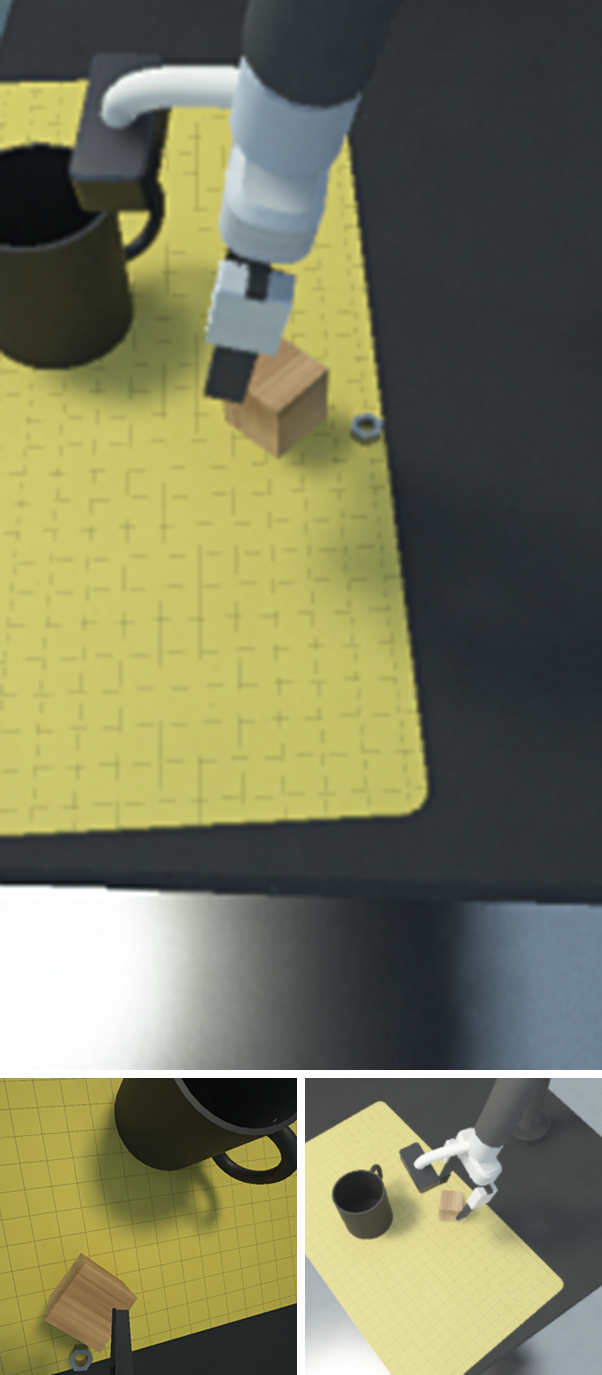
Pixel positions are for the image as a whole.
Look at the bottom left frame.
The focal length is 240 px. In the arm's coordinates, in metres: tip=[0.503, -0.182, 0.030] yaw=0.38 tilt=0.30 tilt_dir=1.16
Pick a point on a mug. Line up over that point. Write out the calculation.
Mug: at (196, 1134)
Spot straight below the gripper: (46, 1270)
Gap right in the picture: about 0.077 m
Gap up in the picture: about 0.083 m
Picture right, in the arm's axes = (cos(yaw), sin(yaw)) = (cos(0.38), sin(0.38)) = (0.929, 0.371)
Picture up, in the arm's axes = (-sin(yaw), cos(yaw)) = (-0.371, 0.929)
Move = gap right * picture right + gap up * picture up = 0.077 * (0.929, 0.371) + 0.083 * (-0.371, 0.929) = (0.041, 0.106) m
Target = tip + move = (0.503, -0.182) + (0.041, 0.106) = (0.544, -0.076) m
Length of the move = sqrt(0.041^2 + 0.106^2) = 0.114 m
Lined up already (within 0.02 m)? 0.114 >= 0.02, so no
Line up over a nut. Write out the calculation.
Nut: at (83, 1363)
Spot straight below the gripper: (46, 1270)
Gap right in the picture: about 0.027 m
Gap up in the picture: about -0.073 m
Picture right, in the arm's axes = (cos(yaw), sin(yaw)) = (cos(0.38), sin(0.38)) = (0.929, 0.371)
Picture up, in the arm's axes = (-sin(yaw), cos(yaw)) = (-0.371, 0.929)
Move = gap right * picture right + gap up * picture up = 0.027 * (0.929, 0.371) + (-0.073) * (-0.371, 0.929) = (0.052, -0.058) m
Target = tip + move = (0.503, -0.182) + (0.052, -0.058) = (0.555, -0.240) m
Length of the move = sqrt(0.052^2 + (-0.058)^2) = 0.078 m
Lined up already (within 0.02 m)? 0.078 >= 0.02, so no
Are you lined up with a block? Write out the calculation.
Block: at (87, 1302)
Spot straight below the gripper: (46, 1270)
Gap right in the picture: about 0.027 m
Gap up in the picture: about -0.012 m
Picture right, in the arm's axes = (cos(yaw), sin(yaw)) = (cos(0.38), sin(0.38)) = (0.929, 0.371)
Picture up, in the arm's axes = (-sin(yaw), cos(yaw)) = (-0.371, 0.929)
Move = gap right * picture right + gap up * picture up = 0.027 * (0.929, 0.371) + (-0.012) * (-0.371, 0.929) = (0.030, -0.001) m
Target = tip + move = (0.503, -0.182) + (0.030, -0.001) = (0.533, -0.183) m
Length of the move = sqrt(0.030^2 + (-0.001)^2) = 0.030 m
Lined up (within 0.02 m)? 0.030 >= 0.02, so no
